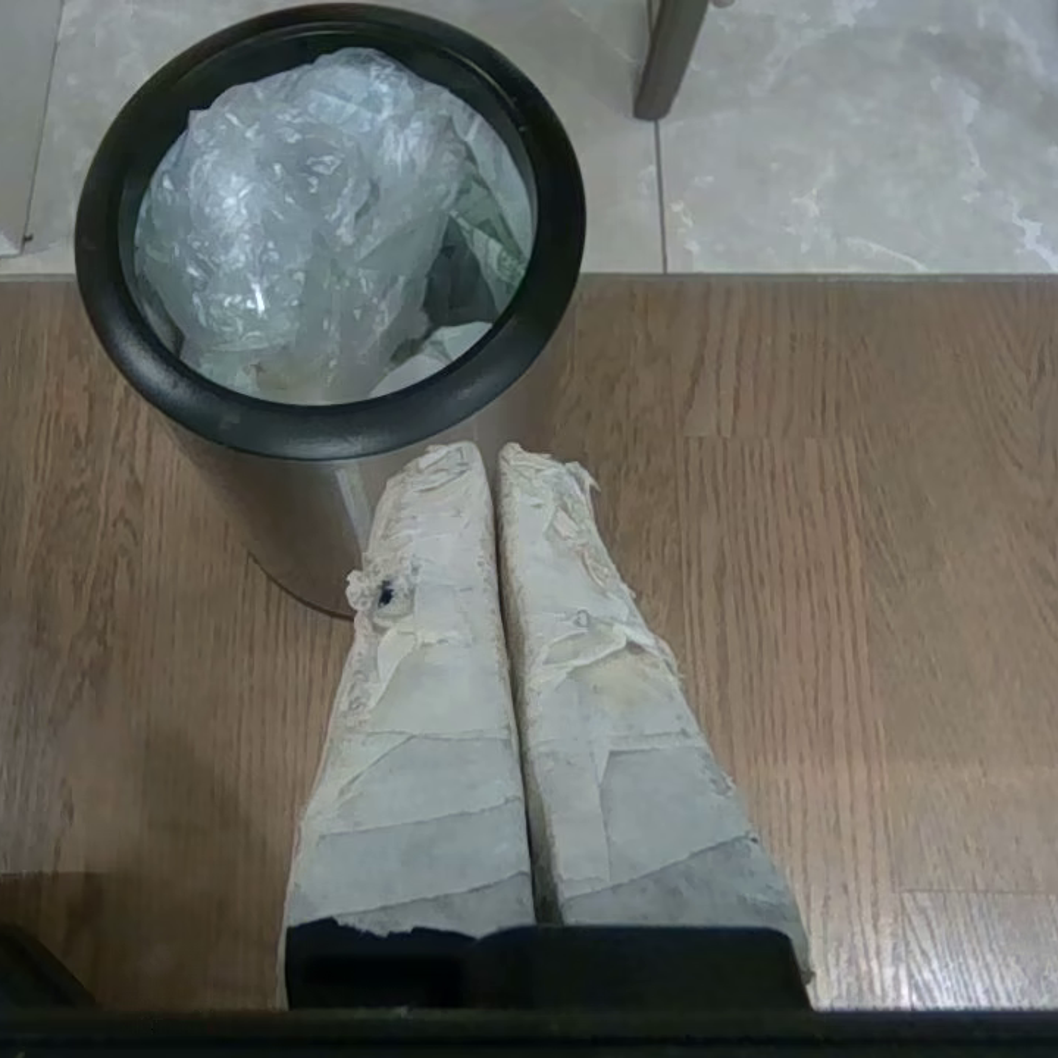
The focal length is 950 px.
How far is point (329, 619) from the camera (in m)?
0.68
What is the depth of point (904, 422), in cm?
69.4
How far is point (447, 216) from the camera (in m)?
0.40
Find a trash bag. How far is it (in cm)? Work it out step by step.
Position in the image: (338, 203)
Edge pixels: (237, 85), (401, 352)
Size in the image = √((401 - 237)² + (352 - 85)²) = 313 px
Physical size ≈ 13.3 cm
Distance = focal length · physical size / size in the image = 950 · 13.3 / 313 = 40.4 cm
